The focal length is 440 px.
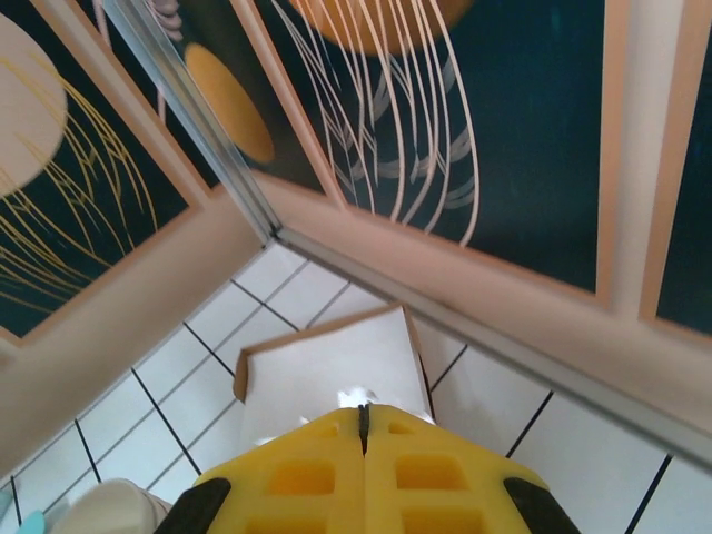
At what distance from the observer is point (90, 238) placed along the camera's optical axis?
0.64 metres

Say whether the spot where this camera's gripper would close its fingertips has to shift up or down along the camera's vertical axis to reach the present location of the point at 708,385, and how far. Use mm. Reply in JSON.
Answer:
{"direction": "down", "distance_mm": 51}

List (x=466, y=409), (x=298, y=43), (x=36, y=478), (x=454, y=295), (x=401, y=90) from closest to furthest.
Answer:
1. (x=401, y=90)
2. (x=298, y=43)
3. (x=466, y=409)
4. (x=454, y=295)
5. (x=36, y=478)

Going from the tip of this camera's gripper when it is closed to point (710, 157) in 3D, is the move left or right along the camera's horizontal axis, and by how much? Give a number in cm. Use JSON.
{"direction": "right", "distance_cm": 17.6}

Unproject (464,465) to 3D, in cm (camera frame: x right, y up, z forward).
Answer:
(1.7, -3.0, 6.7)

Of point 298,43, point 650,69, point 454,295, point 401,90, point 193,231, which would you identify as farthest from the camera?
point 193,231

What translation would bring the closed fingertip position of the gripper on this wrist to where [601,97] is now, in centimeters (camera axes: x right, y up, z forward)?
(13.1, 12.8, 14.2)

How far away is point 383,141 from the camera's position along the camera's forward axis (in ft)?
1.33

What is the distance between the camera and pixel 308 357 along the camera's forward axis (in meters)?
0.50

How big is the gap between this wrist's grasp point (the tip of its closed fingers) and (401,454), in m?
0.02

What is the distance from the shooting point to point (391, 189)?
1.499ft

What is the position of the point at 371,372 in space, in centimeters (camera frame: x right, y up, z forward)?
(1.6, -10.4, 45.5)

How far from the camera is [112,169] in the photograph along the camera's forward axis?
0.63 meters

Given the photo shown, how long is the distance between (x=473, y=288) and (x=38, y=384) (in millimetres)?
650

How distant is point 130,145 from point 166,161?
55 mm

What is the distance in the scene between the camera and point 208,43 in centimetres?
51.5

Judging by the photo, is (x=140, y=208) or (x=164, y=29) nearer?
(x=164, y=29)

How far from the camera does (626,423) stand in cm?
38.3

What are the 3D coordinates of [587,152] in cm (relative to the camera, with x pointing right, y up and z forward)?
(14.1, 7.2, 26.4)

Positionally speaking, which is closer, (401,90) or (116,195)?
(401,90)

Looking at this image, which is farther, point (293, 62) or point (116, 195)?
point (116, 195)

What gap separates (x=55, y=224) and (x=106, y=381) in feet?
0.81

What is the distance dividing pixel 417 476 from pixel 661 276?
11.55 inches

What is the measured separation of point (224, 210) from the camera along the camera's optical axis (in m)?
0.77

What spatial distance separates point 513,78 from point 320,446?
0.26m

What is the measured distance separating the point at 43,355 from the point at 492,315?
2.107ft

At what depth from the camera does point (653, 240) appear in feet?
0.90
